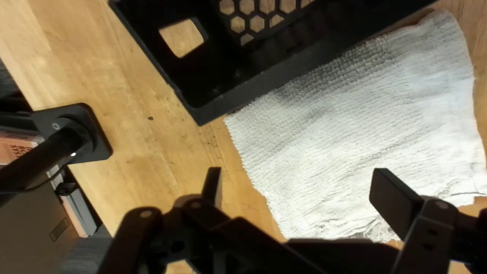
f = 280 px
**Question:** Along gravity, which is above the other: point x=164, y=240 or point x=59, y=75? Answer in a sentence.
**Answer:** Point x=164, y=240 is higher.

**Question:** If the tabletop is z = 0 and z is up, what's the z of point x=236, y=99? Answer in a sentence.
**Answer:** Its height is 0.137 meters.

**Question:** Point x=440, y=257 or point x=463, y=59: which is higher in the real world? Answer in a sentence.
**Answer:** It's point x=440, y=257.

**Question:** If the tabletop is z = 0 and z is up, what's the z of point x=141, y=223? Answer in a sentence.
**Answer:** Its height is 0.212 meters.

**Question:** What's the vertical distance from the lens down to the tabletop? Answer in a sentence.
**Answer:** It's 0.276 meters up.

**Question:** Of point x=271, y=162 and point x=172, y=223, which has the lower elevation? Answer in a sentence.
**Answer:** Point x=271, y=162 is lower.

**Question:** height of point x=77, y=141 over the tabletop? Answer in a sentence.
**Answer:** It's 0.018 meters up.

